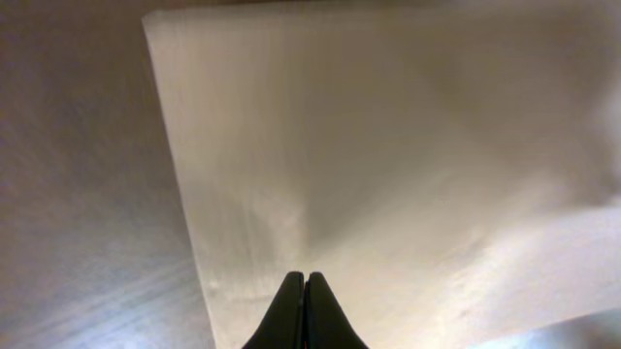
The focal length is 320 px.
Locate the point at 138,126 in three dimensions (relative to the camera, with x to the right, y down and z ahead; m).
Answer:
(-0.101, -0.029, 0.182)

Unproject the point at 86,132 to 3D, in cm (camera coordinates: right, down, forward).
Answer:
(-12.8, -2.5, 17.8)

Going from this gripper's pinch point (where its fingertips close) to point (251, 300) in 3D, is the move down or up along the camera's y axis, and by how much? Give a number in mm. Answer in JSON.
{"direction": "down", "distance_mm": 53}

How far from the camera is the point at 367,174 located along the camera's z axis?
213 millimetres

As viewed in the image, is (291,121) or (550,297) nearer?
(291,121)

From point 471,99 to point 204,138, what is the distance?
17.9 centimetres

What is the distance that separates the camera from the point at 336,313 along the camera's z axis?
2.60 inches

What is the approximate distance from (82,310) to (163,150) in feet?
0.389

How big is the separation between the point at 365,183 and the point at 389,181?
0.058 ft

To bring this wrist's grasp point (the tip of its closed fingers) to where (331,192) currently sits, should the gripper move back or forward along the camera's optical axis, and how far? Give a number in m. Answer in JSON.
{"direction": "forward", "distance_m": 0.114}

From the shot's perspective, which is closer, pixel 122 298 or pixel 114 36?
pixel 114 36

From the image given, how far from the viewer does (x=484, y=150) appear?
9.00 inches

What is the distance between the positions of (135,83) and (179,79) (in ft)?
0.082

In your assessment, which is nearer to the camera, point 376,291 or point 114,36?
point 114,36

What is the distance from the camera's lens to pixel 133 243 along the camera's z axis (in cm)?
19.8

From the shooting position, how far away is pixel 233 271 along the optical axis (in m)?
0.210

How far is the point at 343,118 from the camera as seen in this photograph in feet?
0.655

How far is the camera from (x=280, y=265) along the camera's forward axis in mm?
213

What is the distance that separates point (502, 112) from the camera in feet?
0.739

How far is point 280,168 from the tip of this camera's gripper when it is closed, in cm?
11.1

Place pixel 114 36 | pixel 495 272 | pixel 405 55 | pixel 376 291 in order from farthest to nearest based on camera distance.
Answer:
pixel 495 272 → pixel 376 291 → pixel 405 55 → pixel 114 36

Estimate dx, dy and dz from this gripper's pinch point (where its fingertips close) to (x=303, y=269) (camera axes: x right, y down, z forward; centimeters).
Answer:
(-0.5, 3.1, 12.0)

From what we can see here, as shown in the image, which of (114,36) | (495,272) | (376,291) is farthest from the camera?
(495,272)

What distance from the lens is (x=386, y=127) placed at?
8.20 inches

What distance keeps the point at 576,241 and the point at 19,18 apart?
414mm

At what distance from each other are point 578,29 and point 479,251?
17.6 centimetres

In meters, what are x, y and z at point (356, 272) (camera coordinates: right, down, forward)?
(0.032, 0.070, 0.227)
